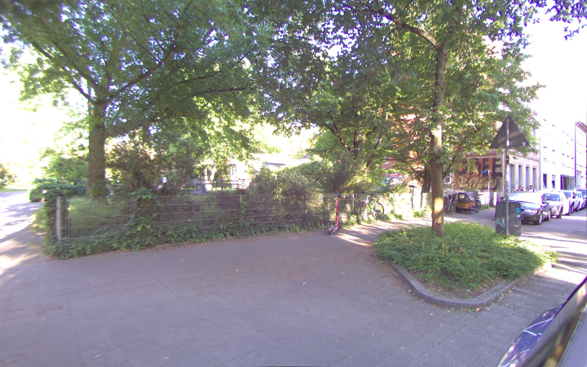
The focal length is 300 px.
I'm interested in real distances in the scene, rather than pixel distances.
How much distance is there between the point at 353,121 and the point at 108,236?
420 inches

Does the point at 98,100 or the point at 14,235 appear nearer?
the point at 14,235

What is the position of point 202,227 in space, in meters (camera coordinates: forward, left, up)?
(8.12, 2.34, -1.21)

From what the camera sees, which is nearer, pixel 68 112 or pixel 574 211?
pixel 68 112

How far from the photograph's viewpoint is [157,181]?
7931mm

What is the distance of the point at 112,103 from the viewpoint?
1136 centimetres

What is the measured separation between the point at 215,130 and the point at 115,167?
40.0ft

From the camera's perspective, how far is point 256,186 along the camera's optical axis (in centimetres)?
931

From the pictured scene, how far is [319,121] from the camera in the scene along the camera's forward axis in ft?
55.7

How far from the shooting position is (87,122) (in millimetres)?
11248

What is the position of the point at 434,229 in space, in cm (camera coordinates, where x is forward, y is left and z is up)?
(675, -321, -107)

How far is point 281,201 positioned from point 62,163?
5.61 meters

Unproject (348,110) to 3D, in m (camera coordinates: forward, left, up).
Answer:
(5.88, -1.14, 1.29)

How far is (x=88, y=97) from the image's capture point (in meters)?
12.1

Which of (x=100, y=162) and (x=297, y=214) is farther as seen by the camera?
(x=297, y=214)

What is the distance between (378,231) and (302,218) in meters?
2.55

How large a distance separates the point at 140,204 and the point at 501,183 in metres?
25.2

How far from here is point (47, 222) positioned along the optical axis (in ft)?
21.5

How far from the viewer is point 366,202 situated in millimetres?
11881

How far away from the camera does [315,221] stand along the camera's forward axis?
408 inches

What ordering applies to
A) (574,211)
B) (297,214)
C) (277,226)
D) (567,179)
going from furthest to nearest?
(567,179), (574,211), (297,214), (277,226)

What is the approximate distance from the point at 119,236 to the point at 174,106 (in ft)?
17.3

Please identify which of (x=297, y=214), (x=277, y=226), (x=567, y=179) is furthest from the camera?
(x=567, y=179)
